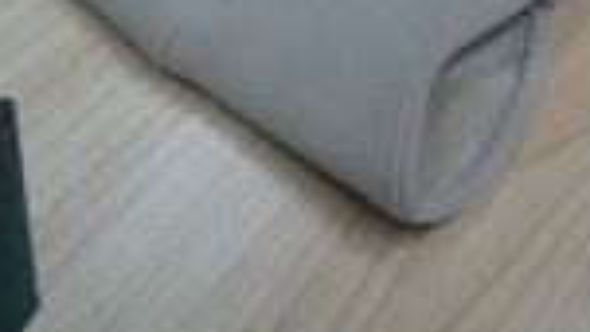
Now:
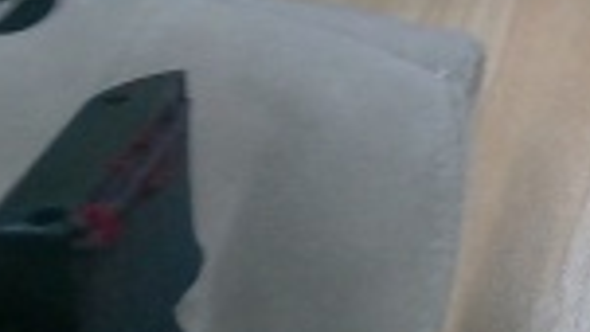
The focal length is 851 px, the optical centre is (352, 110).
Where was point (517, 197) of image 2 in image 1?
out of view
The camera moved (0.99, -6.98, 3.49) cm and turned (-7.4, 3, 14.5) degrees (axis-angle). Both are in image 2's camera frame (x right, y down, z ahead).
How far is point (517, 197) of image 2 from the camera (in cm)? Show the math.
Same point in image 1: out of view, so can't triangulate
Depth ≈ 14.9 cm
